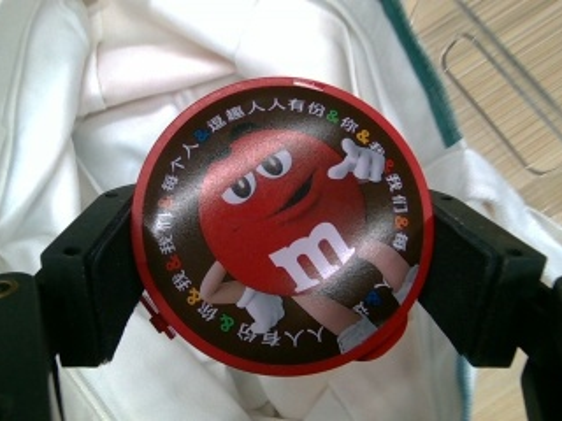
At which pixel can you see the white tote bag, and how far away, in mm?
(141,79), 237 mm

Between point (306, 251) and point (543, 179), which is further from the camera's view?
point (543, 179)

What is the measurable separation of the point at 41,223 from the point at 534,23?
13.64 inches

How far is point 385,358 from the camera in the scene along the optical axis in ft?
0.600

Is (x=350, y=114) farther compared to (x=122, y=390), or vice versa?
(x=122, y=390)

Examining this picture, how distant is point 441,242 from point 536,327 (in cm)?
2.3

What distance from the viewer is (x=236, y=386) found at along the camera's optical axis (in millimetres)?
206

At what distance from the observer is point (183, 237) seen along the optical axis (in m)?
0.080

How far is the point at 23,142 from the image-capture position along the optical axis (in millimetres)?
194

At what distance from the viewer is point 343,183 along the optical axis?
8.3 centimetres

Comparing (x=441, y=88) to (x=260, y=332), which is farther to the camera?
(x=441, y=88)

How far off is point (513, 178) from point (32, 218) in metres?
0.293

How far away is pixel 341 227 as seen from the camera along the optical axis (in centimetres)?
8.2

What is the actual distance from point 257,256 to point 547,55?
0.962ft

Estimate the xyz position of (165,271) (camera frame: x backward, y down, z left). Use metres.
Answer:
(-0.078, 0.013, 0.024)

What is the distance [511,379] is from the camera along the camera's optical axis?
23.8cm

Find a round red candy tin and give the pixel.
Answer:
(281,225)

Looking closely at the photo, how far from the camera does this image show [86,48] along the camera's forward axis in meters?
0.225

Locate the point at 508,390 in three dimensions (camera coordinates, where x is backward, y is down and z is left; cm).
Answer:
(-23.6, 10.7, -13.4)
